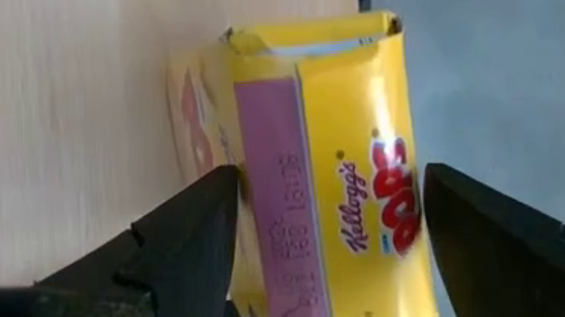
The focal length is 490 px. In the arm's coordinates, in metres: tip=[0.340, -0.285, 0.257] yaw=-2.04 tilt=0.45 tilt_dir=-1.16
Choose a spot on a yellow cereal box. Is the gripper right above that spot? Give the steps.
Yellow cereal box: at (317, 191)
Where the gripper would land: (337, 185)
Error right in the picture ≈ -0.008 m
Error up in the picture ≈ 0.000 m
Picture right, in the arm's axes = (cos(yaw), sin(yaw)) = (cos(-2.04), sin(-2.04)) = (-0.452, -0.892)
Picture up, in the arm's axes = (-sin(yaw), cos(yaw)) = (0.892, -0.452)
Move = error right × picture right + error up × picture up = -0.008 × (-0.452, -0.892) + 0.000 × (0.892, -0.452) = (0.004, 0.007) m
New position = tip + move = (0.340, -0.285) + (0.004, 0.007) = (0.344, -0.278) m
Distance to move = √(0.004² + 0.007²) = 0.008 m
Lined up (within 0.02 m)? 0.008 < 0.02, so yes
